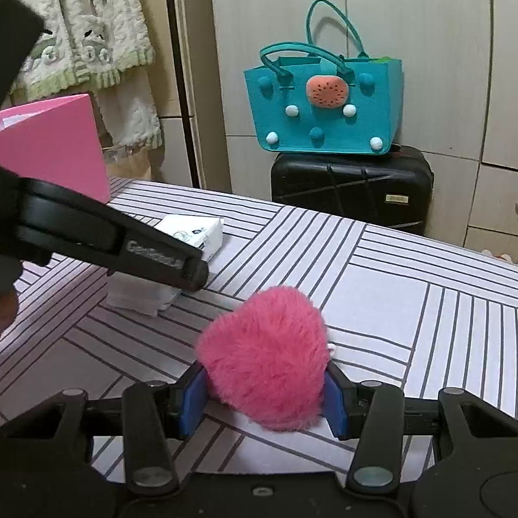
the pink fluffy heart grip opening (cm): 4.8
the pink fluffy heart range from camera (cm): 13.1
